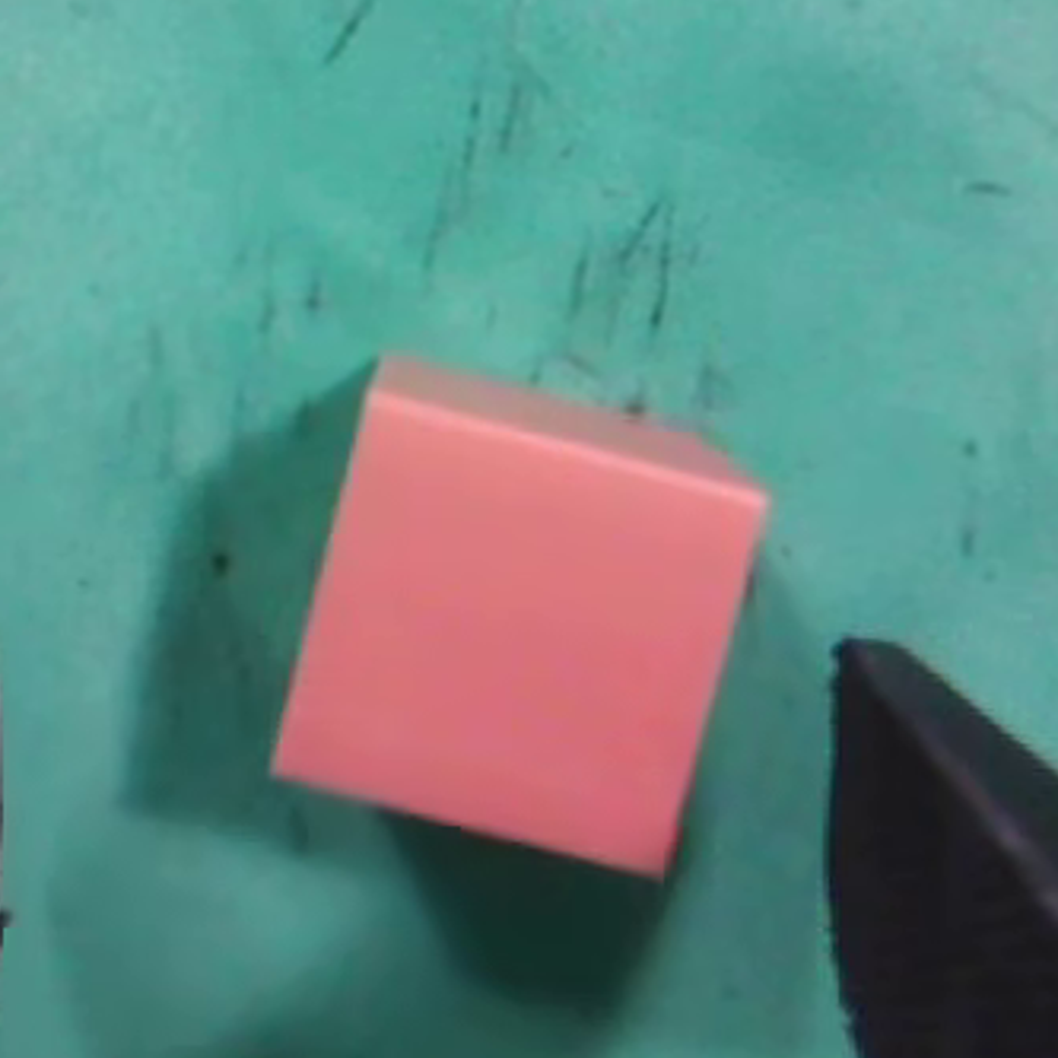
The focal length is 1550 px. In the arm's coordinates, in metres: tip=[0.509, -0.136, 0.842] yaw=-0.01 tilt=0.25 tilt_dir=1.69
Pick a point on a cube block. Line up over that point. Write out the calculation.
Cube block: pixel (519, 614)
Where the gripper would land: (401, 638)
Gap right in the image ≈ 0.009 m
Gap up in the image ≈ 0.002 m
Image right, in the arm's axes = (cos(yaw), sin(yaw)) = (cos(-0.01), sin(-0.01)) = (1.000, -0.010)
Image up, in the arm's axes = (-sin(yaw), cos(yaw)) = (0.010, 1.000)
Move = gap right * image right + gap up * image up = 0.009 * (1.000, -0.010) + 0.002 * (0.010, 1.000) = (0.009, 0.002) m
New position = tip + move = (0.509, -0.136) + (0.009, 0.002) = (0.518, -0.134) m
Distance to move = sqrt(0.009^2 + 0.002^2) = 0.009 m
Lined up before the move (within 0.02 m)? 0.009 < 0.02, so yes
